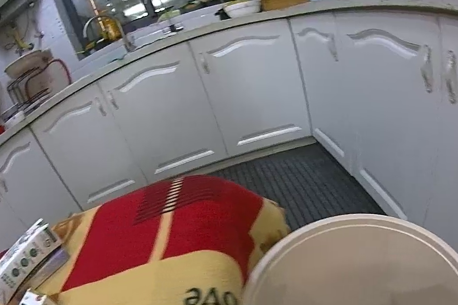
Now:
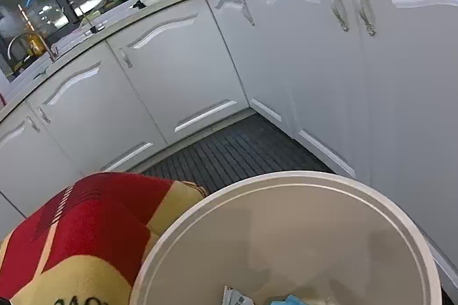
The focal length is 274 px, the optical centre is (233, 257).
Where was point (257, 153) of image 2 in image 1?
[314, 182]
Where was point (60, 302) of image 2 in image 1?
[195, 290]
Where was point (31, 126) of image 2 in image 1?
[98, 108]
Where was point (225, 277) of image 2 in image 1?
[305, 295]
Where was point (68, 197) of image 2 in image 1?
[178, 190]
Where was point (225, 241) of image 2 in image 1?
[316, 264]
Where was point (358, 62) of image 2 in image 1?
[433, 123]
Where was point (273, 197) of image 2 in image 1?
[365, 234]
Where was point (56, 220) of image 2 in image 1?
[168, 210]
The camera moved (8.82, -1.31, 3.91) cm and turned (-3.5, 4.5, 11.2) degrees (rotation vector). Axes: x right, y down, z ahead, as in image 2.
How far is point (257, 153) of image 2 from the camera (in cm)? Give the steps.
In image 1: (314, 182)
Lens distortion: too large to triangulate
Depth by eye ≈ 104.4 cm
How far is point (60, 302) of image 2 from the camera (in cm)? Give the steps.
In image 1: (195, 290)
Lens distortion: too large to triangulate
Depth by eye ≈ 17.5 cm
